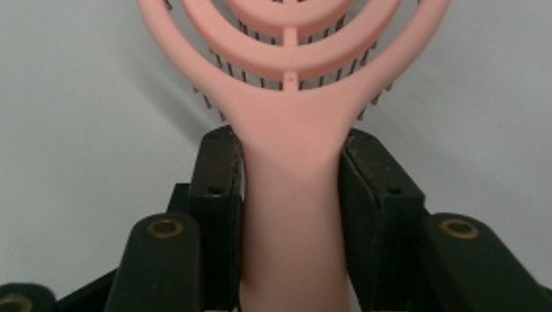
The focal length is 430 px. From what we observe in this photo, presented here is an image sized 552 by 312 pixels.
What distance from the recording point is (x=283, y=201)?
0.264ft

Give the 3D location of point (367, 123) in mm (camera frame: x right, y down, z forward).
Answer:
(26, -9, 125)

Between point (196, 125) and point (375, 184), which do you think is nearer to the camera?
point (375, 184)

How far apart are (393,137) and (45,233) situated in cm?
10.3

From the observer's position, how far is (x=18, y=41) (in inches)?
5.17

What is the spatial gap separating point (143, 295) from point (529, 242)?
0.11 meters

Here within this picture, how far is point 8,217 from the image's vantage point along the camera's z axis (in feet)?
0.39

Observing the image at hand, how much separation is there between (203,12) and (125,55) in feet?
0.20

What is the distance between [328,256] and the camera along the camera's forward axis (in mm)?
81

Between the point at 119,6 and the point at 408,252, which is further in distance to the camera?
the point at 119,6

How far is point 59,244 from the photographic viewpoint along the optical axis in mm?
117

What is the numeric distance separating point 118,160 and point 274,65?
66 millimetres

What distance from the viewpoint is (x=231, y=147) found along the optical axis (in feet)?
0.27

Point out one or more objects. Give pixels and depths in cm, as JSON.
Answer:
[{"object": "handle", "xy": [291, 223], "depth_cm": 8.0}]

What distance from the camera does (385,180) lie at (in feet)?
0.24

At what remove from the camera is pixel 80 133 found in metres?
0.12

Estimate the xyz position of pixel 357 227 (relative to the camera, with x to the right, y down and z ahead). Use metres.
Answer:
(0.014, 0.012, 0.077)
